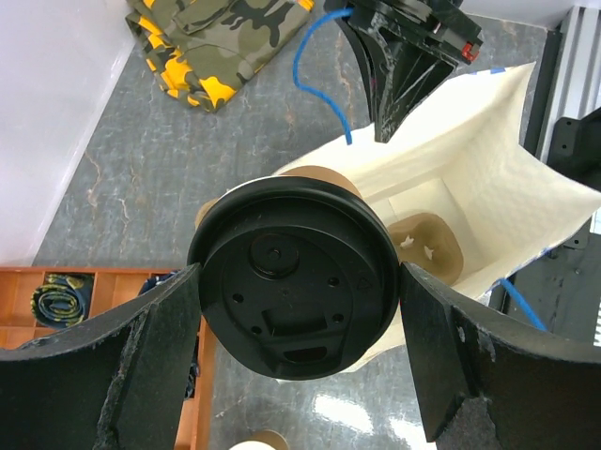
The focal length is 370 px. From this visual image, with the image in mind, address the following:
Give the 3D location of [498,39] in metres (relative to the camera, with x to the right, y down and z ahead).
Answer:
(0.322, -0.314, 0.611)

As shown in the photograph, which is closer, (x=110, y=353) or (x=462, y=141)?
(x=110, y=353)

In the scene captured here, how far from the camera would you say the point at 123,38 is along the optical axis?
670 mm

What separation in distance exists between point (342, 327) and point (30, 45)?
627 mm

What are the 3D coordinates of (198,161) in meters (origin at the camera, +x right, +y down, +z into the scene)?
(-0.179, -0.108, 0.613)

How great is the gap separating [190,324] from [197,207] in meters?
0.49

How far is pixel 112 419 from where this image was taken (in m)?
0.07

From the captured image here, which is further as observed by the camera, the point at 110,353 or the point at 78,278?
the point at 78,278

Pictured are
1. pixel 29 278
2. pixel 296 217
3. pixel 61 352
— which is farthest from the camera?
pixel 29 278

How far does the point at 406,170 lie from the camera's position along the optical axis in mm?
406

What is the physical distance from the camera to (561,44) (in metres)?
0.60

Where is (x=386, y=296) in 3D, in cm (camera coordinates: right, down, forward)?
(3.1, 2.7, 14.3)

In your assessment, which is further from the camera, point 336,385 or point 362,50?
point 336,385

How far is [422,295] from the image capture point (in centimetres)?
11.5

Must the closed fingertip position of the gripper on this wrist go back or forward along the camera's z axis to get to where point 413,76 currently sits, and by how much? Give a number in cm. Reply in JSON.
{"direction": "forward", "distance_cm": 11.9}

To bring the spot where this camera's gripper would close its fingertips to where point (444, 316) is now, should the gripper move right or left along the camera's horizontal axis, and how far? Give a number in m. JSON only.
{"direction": "right", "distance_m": 0.038}

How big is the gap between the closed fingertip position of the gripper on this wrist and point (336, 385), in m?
0.42

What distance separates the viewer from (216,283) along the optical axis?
5.49 inches

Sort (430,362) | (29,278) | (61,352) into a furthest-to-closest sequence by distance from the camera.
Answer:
(29,278) → (430,362) → (61,352)

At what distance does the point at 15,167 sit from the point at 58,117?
10.5 cm

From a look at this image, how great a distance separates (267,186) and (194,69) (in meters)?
0.57

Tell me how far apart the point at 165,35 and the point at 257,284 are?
663 mm

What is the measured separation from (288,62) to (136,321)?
631mm

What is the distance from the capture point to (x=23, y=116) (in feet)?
1.76

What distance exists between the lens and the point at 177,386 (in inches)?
4.40

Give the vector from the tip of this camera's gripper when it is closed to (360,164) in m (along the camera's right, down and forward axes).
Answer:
(0.051, -0.075, 0.187)

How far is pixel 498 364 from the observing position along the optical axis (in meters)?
0.07
